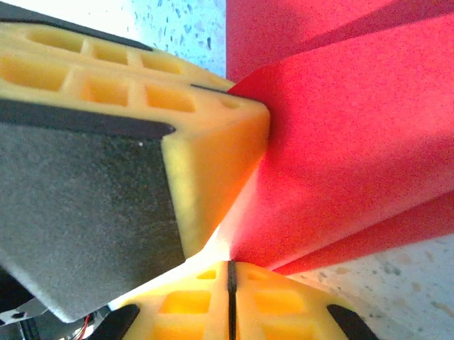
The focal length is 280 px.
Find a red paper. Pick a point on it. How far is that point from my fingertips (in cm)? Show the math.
Where the fingertips would meet: pixel (232, 275), depth ≈ 9.3 cm
Red paper: pixel (360, 152), depth ≈ 5.7 cm
Ahead = object depth − fingertip depth = 5.7 − 9.3 = -3.6 cm
Right of the fingertips ≈ 2.6 cm
Down from the fingertips ≈ -3.9 cm
Total distance = √(ahead² + right² + down²) = √((-3.6)² + 2.6² + (-3.9)²) = 5.9 cm
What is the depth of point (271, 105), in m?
0.07
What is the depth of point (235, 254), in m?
0.10
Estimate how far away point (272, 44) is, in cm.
7.2
